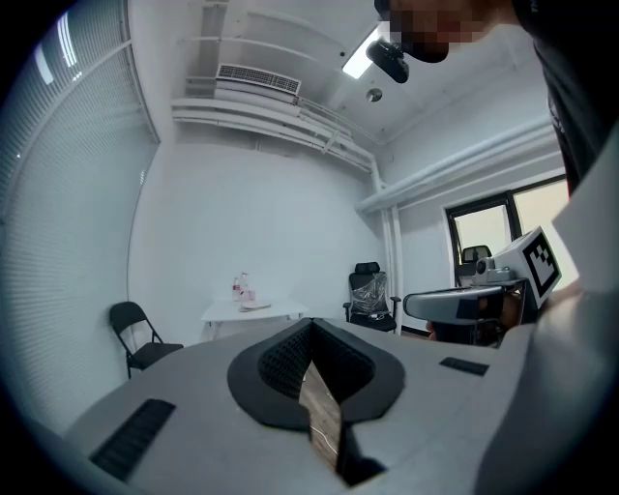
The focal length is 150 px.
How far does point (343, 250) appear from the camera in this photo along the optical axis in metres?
2.11

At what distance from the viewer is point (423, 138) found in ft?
4.88

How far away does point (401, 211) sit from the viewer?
207.3 cm

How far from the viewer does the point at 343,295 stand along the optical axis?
200.3 cm

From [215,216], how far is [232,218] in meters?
0.20

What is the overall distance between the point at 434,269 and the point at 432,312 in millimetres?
2135

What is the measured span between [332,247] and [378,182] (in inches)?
47.09

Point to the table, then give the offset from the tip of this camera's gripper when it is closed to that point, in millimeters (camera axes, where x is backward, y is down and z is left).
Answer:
[275,310], offset (-984, 451, 287)

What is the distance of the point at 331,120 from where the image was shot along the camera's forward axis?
174.7 centimetres

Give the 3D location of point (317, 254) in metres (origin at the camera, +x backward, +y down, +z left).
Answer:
(-1.906, 0.093, -0.099)

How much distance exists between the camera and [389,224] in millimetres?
2123

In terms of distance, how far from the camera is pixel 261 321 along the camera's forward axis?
144.8 centimetres

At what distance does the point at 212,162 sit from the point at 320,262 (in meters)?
1.88

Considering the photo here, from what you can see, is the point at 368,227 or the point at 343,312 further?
the point at 368,227

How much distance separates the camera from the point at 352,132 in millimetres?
1964

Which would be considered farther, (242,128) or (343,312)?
(343,312)

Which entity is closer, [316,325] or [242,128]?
[316,325]

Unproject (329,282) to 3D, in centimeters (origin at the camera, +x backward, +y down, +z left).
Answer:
(-192.6, 47.4, -25.8)
